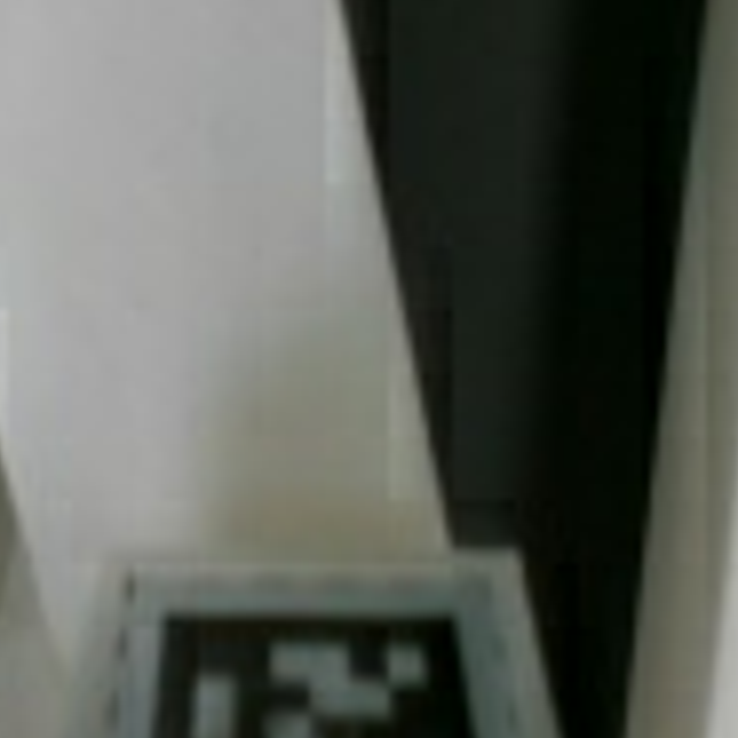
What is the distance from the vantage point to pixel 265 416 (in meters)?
0.106

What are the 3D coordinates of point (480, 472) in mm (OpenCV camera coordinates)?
(18, 9, 206)

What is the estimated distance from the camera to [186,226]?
0.337 feet

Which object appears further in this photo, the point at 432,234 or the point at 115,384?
the point at 432,234

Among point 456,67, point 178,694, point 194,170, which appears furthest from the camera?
point 456,67

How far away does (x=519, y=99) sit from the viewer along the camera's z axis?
0.638 ft

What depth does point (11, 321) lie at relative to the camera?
0.103 meters

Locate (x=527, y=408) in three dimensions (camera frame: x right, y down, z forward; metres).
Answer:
(0.025, 0.004, 0.204)

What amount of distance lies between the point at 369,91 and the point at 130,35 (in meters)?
0.094

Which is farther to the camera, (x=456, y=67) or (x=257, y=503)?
(x=456, y=67)

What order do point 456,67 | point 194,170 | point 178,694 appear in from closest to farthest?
point 178,694
point 194,170
point 456,67

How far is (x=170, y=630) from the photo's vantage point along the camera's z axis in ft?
0.276

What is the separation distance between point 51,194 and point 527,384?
11.5cm

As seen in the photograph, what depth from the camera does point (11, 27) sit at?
0.099m

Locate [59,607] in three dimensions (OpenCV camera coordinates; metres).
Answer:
(-0.027, 0.012, 0.107)

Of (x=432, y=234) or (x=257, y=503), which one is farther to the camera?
(x=432, y=234)

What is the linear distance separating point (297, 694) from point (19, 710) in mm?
37

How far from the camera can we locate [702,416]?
18.3 centimetres

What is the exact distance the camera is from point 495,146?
0.195 m

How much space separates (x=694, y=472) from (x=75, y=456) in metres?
0.108

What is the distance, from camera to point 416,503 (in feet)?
0.359
